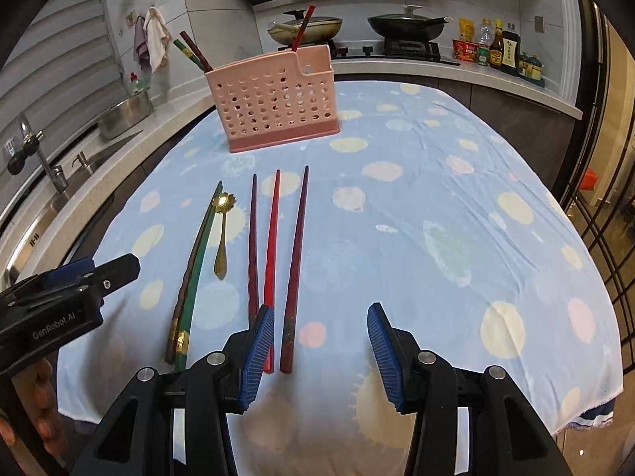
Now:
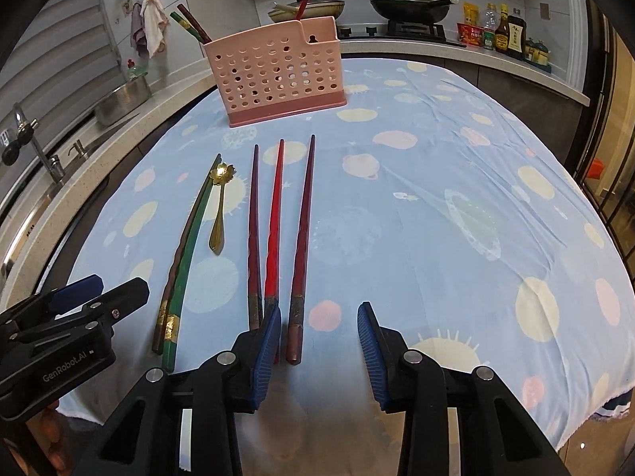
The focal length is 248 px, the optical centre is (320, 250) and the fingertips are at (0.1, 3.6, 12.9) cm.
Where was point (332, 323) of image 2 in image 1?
[318, 340]
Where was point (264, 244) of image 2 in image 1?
[261, 272]
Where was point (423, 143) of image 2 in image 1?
[408, 174]
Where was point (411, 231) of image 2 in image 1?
[389, 262]
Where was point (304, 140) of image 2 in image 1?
[299, 171]
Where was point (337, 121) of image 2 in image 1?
[330, 152]
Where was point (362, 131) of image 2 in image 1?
[352, 162]
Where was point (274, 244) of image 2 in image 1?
[270, 273]
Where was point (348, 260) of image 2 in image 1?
[333, 287]
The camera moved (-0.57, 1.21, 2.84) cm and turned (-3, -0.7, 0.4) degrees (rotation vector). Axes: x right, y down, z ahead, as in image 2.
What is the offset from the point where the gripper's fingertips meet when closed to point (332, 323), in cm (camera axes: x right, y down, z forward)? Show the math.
In image 1: (318, 340)
Lens distortion: too large to triangulate
Depth ≈ 13.5 cm
Right of the camera = (x − centre x) × depth ÷ focal length = (332 − 320) × 13.5 ÷ 248 = 0.7 cm
Down from the camera = (y − centre y) × depth ÷ focal length = (323 − 250) × 13.5 ÷ 248 = 4.0 cm
Offset = (right, down, depth) − fingertips = (0.7, 4.0, 13.5) − (0.1, 3.6, 12.9) = (0.6, 0.4, 0.6) cm
Is that point where the fingertips would close? yes
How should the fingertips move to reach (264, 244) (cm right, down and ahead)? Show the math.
In image 1: (261, 272)
Lens distortion: small
Corrected for the turn = (261, 272) rotated by (3, 0.7, -0.4) degrees = (264, 259)
Shift in y = 259 − 244 = 15 px
Pixels from centre = 259 − 250 = 9 px
Depth = (focal length × move down − pixels from centre × move ahead) ÷ shift = (248 × 1.21 − 9 × 2.84) ÷ 15 = (300.08 − 25.56) ÷ 15 = 274.52 ÷ 15 = 18.3 cm
Right of the camera = (x − centre x) × depth ÷ focal length = (264 − 320) × 18.3 ÷ 248 = -4.1 cm
Down from the camera = (y − centre y) × depth ÷ focal length = (244 − 250) × 18.3 ÷ 248 = -0.4 cm
Offset = (right, down, depth) − fingertips = (-4.1, -0.4, 18.3) − (0.1, 3.6, 12.9) = (-4.2, -4.0, 5.4) cm
Is that point where the fingertips would close? no
